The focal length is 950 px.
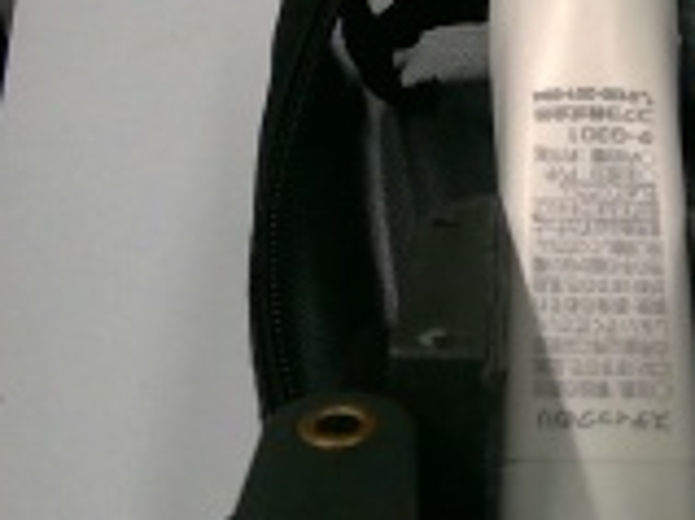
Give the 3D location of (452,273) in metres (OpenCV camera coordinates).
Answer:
(0.010, 0.001, 0.086)

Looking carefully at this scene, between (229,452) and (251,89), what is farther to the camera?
(251,89)

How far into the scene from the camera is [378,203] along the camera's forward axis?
0.664 feet

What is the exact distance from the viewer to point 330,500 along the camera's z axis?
2.52 inches

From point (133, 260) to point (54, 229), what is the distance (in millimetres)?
22

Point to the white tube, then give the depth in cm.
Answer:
[596,207], 9.9 cm

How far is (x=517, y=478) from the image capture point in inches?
3.41

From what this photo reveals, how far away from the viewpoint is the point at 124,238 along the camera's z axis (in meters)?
0.219

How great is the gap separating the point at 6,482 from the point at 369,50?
0.110 meters

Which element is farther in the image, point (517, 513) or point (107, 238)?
point (107, 238)

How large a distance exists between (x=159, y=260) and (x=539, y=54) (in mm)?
120

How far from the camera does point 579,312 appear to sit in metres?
0.092

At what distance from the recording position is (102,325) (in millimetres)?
207

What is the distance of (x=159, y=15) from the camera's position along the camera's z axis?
0.848 feet

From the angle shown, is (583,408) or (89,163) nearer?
(583,408)

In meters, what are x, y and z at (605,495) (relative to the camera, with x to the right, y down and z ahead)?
(0.023, 0.021, 0.084)

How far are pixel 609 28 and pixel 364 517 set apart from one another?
0.254 feet

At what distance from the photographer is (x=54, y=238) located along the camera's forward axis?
22.2 centimetres
